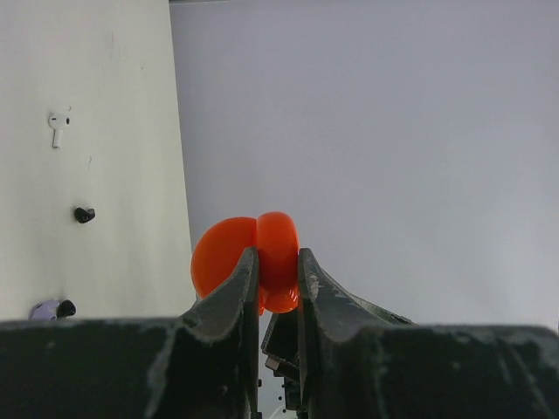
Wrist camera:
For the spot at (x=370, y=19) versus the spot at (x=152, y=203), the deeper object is the spot at (x=370, y=19).
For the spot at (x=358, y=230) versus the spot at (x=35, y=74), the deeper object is the spot at (x=358, y=230).
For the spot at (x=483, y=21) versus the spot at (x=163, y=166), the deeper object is the spot at (x=483, y=21).
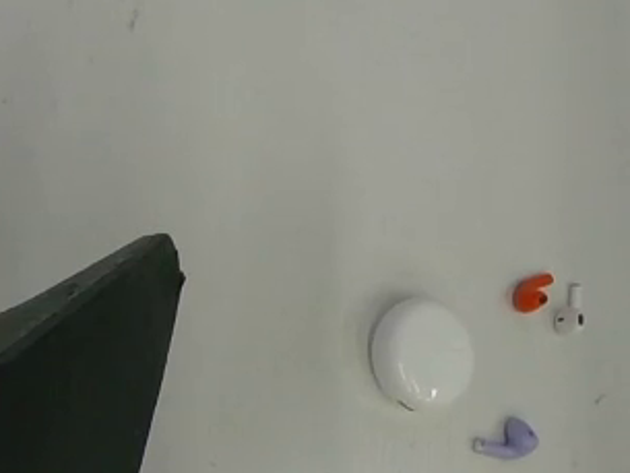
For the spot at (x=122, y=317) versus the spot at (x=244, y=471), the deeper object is the spot at (x=244, y=471).
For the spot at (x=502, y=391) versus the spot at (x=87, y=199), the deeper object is the spot at (x=502, y=391).
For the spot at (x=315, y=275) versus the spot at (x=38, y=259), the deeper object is the spot at (x=315, y=275).
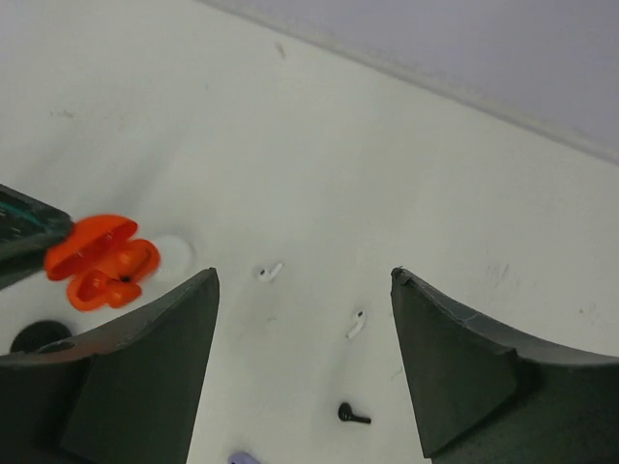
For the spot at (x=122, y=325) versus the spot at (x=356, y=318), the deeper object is the spot at (x=356, y=318).
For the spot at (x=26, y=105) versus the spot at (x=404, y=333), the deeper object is the spot at (x=26, y=105).
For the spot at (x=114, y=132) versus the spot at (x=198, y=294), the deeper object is the spot at (x=114, y=132).
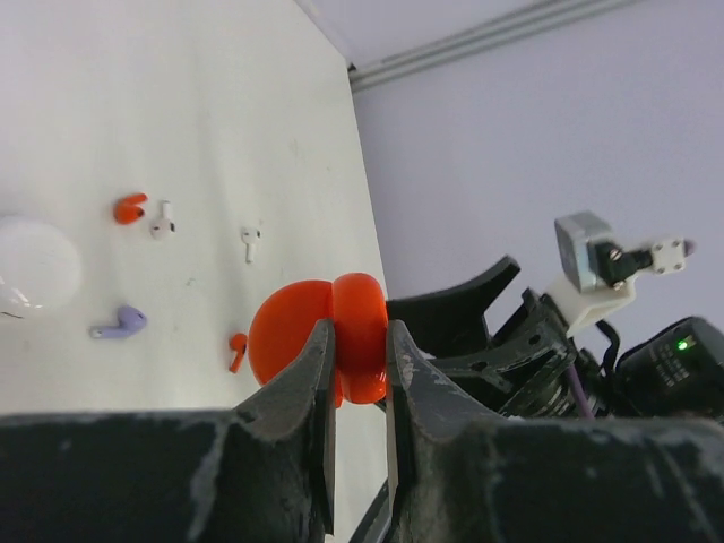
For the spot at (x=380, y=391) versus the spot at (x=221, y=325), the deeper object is the spot at (x=221, y=325).
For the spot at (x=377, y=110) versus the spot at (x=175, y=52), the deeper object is the spot at (x=377, y=110).
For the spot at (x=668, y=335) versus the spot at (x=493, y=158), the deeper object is the spot at (x=493, y=158).
